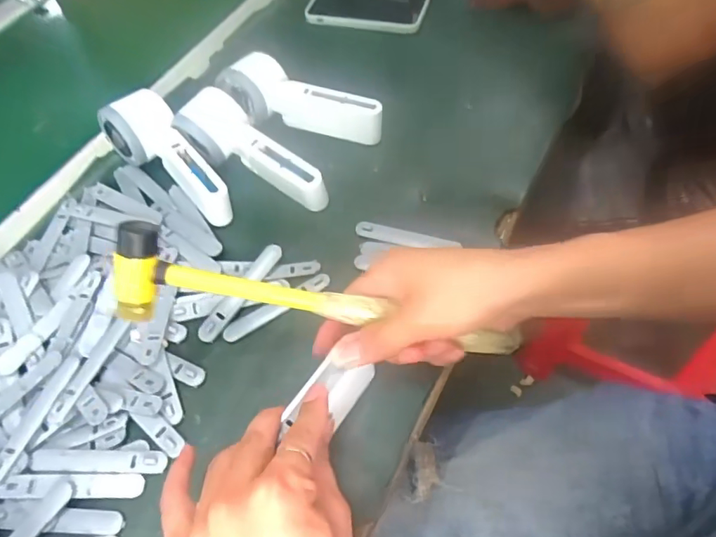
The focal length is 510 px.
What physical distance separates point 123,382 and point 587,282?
33.8 centimetres

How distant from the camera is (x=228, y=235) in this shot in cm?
48.0

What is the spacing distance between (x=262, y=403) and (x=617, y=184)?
0.515 m

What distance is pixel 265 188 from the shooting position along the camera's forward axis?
0.499 meters

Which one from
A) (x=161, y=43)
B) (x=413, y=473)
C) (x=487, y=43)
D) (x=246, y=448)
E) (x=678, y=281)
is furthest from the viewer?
(x=161, y=43)

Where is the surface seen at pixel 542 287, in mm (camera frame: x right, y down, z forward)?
(116, 12, 313)

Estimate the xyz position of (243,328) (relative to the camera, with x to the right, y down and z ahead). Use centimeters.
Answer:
(-9.1, 4.8, 41.2)

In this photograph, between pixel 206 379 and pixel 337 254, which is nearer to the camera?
pixel 206 379

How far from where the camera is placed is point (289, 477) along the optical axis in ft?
0.813

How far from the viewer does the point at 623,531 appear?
393 millimetres

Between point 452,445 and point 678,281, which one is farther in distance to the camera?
point 452,445

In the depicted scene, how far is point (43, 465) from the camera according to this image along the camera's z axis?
1.192 feet

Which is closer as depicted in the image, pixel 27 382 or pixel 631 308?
pixel 631 308

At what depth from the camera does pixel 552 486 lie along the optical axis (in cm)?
41.4

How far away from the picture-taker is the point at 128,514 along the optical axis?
34.7cm

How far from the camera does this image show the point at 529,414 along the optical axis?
0.456 meters

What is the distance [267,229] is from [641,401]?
377 millimetres

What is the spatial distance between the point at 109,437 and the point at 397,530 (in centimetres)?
24.8

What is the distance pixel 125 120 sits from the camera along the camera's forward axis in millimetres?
498

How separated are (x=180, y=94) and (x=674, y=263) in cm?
54.4

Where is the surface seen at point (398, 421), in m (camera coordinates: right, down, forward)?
(0.029, 0.109, 0.358)

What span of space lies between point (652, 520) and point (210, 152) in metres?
0.496

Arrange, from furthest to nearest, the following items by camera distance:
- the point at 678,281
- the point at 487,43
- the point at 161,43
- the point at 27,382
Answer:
the point at 161,43 > the point at 487,43 > the point at 27,382 > the point at 678,281
